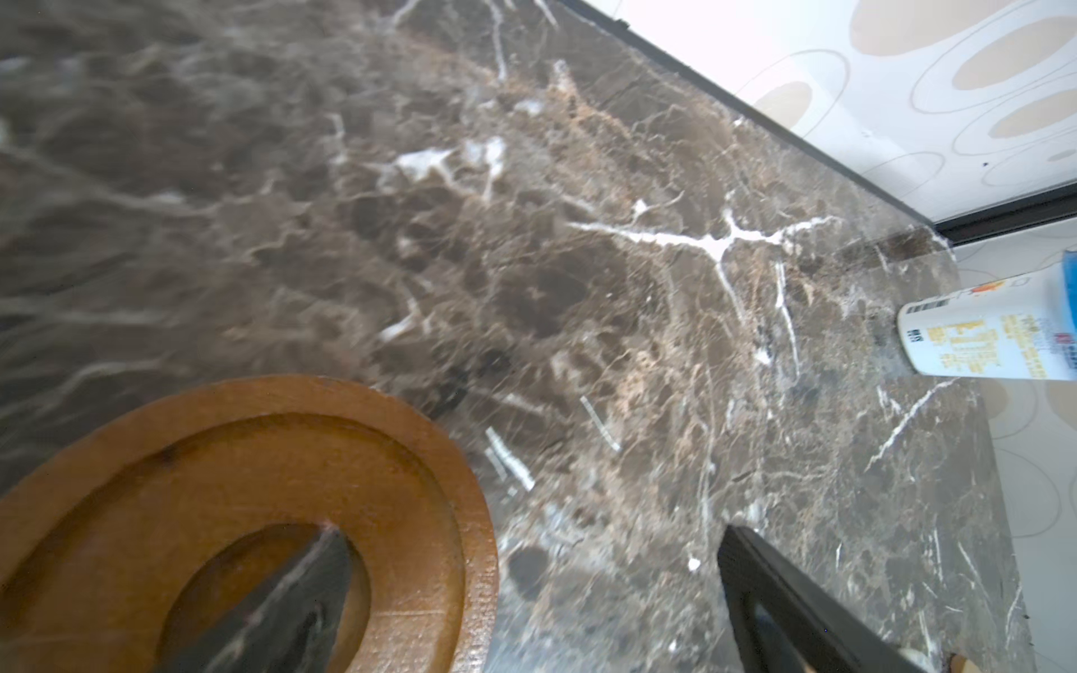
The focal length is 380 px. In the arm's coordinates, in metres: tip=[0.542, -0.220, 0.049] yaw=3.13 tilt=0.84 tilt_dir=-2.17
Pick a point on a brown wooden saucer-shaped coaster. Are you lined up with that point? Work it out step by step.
Brown wooden saucer-shaped coaster: at (151, 524)
Where the gripper would land if lowered straight down: (503, 533)
Error right in the picture ≈ -0.078 m
Error up in the picture ≈ 0.011 m
Picture right, in the arm's axes = (cos(yaw), sin(yaw)) = (cos(3.13), sin(3.13)) = (-1.000, 0.012)
Picture up, in the arm's axes = (-sin(yaw), cos(yaw)) = (-0.012, -1.000)
Move = error right × picture right + error up × picture up = -0.078 × (-1.000, 0.012) + 0.011 × (-0.012, -1.000) = (0.078, -0.012) m
Goal = tip + move = (0.542, -0.220) + (0.078, -0.012) = (0.620, -0.232) m
Distance to move = √(0.078² + (-0.012)²) = 0.079 m
Lined up (within 0.02 m)? 0.079 ≥ 0.02, so no
